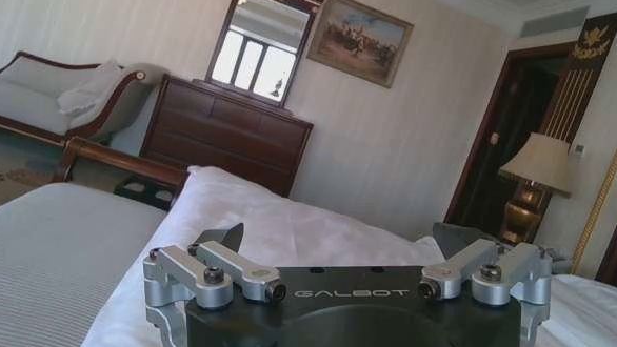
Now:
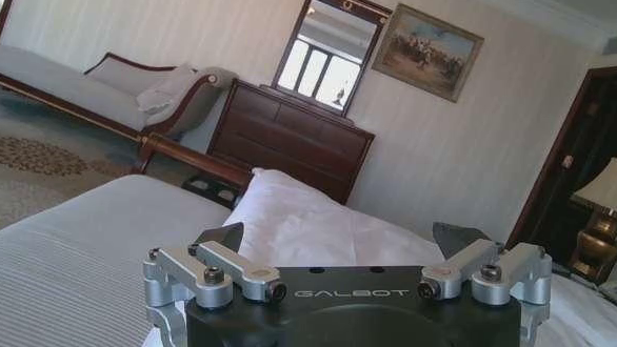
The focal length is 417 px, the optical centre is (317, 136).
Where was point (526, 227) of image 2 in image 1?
[460, 202]
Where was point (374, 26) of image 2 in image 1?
[306, 16]
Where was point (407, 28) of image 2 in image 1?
[340, 17]
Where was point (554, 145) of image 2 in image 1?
[481, 124]
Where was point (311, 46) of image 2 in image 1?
[245, 37]
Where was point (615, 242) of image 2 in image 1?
[537, 210]
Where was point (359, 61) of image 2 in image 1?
[294, 51]
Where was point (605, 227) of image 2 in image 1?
[529, 197]
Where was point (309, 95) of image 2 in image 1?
[245, 87]
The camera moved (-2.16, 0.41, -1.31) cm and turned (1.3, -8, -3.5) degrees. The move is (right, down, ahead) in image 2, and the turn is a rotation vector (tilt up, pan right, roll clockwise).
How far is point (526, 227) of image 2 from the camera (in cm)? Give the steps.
Match in image 1: (460, 202)
Lens distortion: small
Corrected for the turn = (460, 202) rotated by (-1.3, 8, 3.5) degrees = (525, 227)
Shift in x = 525 - 526 = -1 px, too small to triangulate
Depth ≈ 358.8 cm
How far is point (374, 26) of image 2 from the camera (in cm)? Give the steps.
Match in image 1: (306, 16)
Lens distortion: small
Corrected for the turn = (306, 16) rotated by (-1.3, 8, 3.5) degrees = (371, 27)
Shift in x = 371 - 374 = -3 px, too small to triangulate
Depth ≈ 352.8 cm
